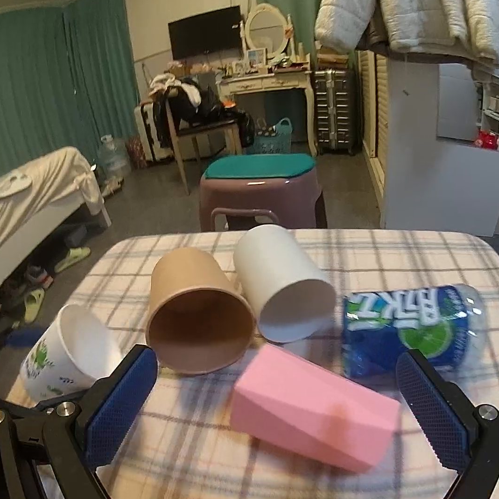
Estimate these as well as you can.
Query: Scanning the photo from top to bottom, which of the plain white cup at pixel 282,293 or the pink angular cup at pixel 315,413 would you reach last?
a: the pink angular cup
b: the plain white cup
Result: a
Query: In a vertically flipped version of this photo, is the blue-labelled bottle at pixel 409,326 on the left or right?
a: right
b: left
Result: a
Query: Rebuilding this photo as paper cutout layers, should the blue-labelled bottle at pixel 409,326 be placed in front of the brown paper cup at pixel 199,312?
a: no
b: yes
Result: b
Query: Suppose a radar at the camera lens pinged once. Would the echo off the pink angular cup at pixel 315,413 arrive before the echo off the plain white cup at pixel 282,293?
a: yes
b: no
Result: a
Query: If the pink angular cup at pixel 315,413 is pushed straight away from the brown paper cup at pixel 199,312, which way does the pink angular cup at pixel 315,413 slide in the image, right or left?
a: left
b: right
Result: b
Query: If the box drawn around the brown paper cup at pixel 199,312 is expanded until it covers the blue-labelled bottle at pixel 409,326 too, which vertical edge of the box stays where it was, the right or left one?
a: right
b: left
Result: b
